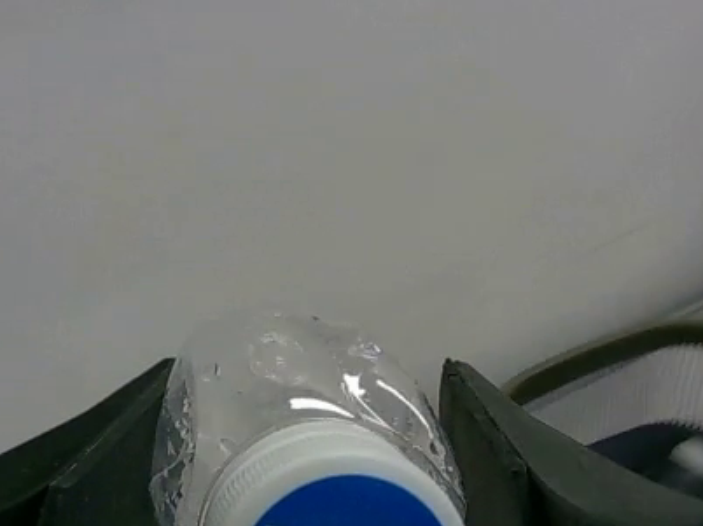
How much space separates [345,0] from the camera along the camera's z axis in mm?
599

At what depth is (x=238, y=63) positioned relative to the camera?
583mm

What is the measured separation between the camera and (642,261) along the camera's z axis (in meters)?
0.948

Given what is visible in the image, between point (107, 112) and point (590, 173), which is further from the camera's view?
point (590, 173)

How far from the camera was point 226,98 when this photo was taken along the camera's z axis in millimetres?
592

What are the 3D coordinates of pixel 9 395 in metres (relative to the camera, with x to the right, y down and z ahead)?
(-0.318, 0.123, 0.625)

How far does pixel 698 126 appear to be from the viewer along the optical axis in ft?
2.869

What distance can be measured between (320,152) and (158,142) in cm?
15.3

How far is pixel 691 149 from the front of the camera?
34.99 inches

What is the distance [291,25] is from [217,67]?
0.072 metres

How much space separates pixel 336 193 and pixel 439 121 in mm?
128

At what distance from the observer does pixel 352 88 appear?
0.639m

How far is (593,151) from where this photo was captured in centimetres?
81.3

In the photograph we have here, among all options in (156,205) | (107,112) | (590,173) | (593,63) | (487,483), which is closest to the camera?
(487,483)

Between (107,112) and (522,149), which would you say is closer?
(107,112)

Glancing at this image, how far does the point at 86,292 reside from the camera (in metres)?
0.614

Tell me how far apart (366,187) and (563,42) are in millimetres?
258

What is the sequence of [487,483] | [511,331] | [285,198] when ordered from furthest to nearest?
[511,331]
[285,198]
[487,483]

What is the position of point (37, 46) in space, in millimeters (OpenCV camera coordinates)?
(-233, -161, 509)

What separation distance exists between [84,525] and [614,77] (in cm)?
80.2

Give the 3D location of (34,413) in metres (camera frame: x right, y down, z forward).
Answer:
(-0.304, 0.144, 0.644)

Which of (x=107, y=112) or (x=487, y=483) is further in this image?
(x=107, y=112)

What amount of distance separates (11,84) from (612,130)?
63.6 centimetres
